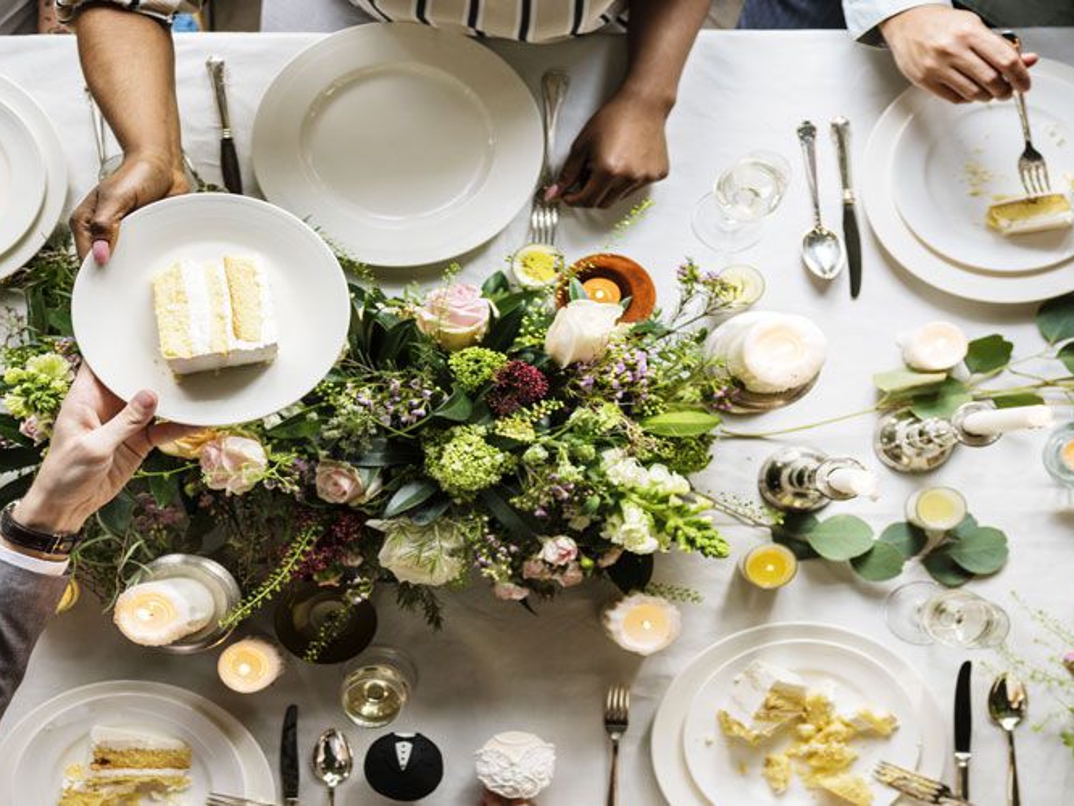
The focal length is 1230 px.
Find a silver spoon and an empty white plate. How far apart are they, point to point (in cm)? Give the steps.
Silver spoon: pixel (818, 234), depth ≈ 121.6 cm
Empty white plate: pixel (397, 144), depth ≈ 120.4 cm
Gap across the image ≈ 42.4 cm
Depth gap = 121.6 - 120.4 = 1.2 cm
Straight-line distance = √(gap across the image² + depth gap²) = √(42.4² + 1.2²) = 42.4 cm
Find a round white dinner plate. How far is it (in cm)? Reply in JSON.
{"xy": [1005, 282], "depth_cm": 120.6}
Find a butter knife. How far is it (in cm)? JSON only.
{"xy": [849, 205], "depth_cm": 122.0}
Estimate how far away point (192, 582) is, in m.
1.126
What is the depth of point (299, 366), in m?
0.993
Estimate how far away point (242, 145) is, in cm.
121.9
